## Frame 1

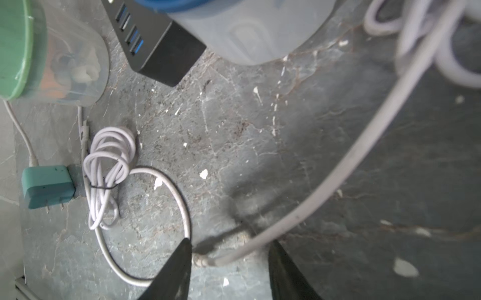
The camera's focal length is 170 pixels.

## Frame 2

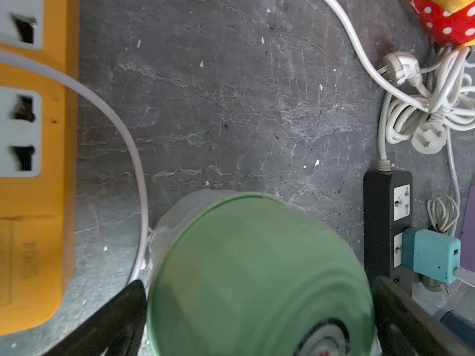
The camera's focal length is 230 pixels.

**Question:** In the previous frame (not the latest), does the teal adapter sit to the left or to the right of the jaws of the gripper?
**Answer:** left

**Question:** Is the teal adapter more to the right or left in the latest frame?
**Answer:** right

